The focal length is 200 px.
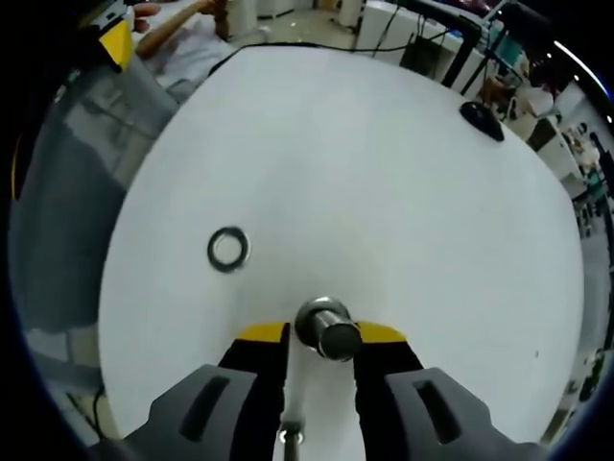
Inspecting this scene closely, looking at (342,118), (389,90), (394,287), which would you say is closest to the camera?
(394,287)

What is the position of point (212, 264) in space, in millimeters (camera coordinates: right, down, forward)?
(-76, 23, 139)

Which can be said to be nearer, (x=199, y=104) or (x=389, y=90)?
(x=199, y=104)

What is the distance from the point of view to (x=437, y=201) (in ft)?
0.550

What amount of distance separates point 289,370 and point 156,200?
18.9cm

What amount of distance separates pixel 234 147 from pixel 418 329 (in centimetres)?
22.7

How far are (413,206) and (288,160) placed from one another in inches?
4.60

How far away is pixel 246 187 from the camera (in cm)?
16.0

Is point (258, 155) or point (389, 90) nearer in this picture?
point (258, 155)

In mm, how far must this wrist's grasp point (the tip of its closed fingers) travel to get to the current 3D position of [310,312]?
12

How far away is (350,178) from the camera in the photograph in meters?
0.167

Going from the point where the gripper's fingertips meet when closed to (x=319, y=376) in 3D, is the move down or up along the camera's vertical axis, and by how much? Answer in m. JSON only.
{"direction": "down", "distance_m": 0.038}

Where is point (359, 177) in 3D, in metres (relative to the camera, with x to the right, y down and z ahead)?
(0.039, -0.050, 0.168)

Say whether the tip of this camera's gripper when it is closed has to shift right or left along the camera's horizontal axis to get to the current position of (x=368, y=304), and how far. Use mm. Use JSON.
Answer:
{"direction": "right", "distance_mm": 36}

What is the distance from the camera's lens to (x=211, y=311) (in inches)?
5.06

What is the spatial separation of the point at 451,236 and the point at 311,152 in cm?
15.1

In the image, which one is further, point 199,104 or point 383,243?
point 199,104

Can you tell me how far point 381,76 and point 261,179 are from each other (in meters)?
0.258

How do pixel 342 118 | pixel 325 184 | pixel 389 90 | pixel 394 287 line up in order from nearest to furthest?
pixel 394 287, pixel 325 184, pixel 342 118, pixel 389 90

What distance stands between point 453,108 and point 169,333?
1.526ft

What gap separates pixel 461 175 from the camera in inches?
7.16

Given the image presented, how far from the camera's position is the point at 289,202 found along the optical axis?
0.157 m

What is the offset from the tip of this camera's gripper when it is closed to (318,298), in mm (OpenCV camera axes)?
(-1, -18, 10)

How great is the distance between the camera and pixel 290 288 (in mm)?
138

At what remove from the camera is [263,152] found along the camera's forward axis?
17.1cm

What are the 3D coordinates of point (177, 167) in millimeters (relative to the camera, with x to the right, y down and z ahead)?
(-137, -67, 164)

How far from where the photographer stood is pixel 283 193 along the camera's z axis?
0.160 m
